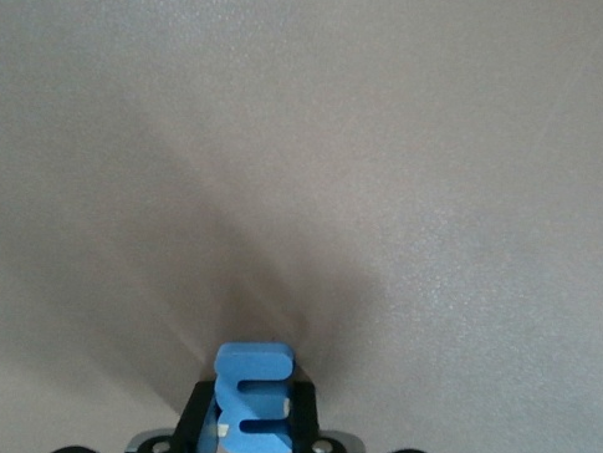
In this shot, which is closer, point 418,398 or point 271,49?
point 271,49

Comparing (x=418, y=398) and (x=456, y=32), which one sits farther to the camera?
(x=418, y=398)

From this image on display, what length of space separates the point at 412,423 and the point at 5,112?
0.516 ft

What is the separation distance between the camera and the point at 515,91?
0.454ft

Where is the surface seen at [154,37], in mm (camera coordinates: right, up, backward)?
(-40, 52, -133)

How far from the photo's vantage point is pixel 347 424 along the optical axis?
15.7cm

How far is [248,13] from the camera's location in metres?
0.133

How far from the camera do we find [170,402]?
15.4 cm

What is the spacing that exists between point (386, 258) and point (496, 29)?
70 millimetres

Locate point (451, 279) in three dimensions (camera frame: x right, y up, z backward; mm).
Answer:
(46, -16, -148)

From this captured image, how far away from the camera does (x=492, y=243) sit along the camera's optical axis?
146mm

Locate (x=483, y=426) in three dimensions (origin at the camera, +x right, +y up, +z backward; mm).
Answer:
(60, -66, -158)

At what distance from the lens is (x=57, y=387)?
0.499 feet

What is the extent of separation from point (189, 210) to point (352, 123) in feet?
0.176

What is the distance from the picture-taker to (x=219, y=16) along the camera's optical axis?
133 millimetres

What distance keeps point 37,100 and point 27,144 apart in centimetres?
1.3

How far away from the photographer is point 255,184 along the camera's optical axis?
0.464 ft

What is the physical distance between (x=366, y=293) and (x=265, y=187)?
0.146 feet

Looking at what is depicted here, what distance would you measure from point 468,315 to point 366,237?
41 mm

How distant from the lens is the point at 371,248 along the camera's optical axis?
0.478 feet
